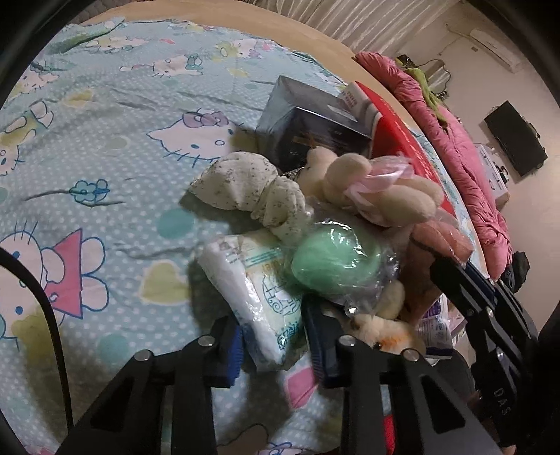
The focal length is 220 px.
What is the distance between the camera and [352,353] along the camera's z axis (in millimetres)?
69

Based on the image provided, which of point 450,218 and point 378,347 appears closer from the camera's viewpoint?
point 378,347

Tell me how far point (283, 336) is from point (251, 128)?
18.8cm

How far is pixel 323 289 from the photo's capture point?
104 millimetres

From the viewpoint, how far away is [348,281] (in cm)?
10.1

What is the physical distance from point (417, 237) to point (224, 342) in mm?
119

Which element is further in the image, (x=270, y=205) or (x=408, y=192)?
(x=270, y=205)

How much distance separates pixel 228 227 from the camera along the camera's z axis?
0.134m

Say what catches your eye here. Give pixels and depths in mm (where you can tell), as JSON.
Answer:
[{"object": "white wrapped tissue pack", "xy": [259, 294], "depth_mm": 99}, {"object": "pink quilt", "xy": [466, 168]}, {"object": "cartoon-print sheet", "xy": [105, 147], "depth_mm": 107}, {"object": "pink bow", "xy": [378, 189], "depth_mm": 96}]

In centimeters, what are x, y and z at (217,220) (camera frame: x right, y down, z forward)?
(-3.8, -1.5, 13.2)

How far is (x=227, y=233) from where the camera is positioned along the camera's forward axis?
13.2 centimetres

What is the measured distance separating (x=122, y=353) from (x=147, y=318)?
0.96 inches

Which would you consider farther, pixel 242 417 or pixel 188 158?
pixel 188 158

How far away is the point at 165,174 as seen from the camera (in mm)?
126

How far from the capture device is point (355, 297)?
0.104 meters

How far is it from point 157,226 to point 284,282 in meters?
0.079

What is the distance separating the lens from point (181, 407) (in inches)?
1.76

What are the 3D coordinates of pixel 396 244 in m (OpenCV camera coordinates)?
(0.070, 0.000, 0.114)
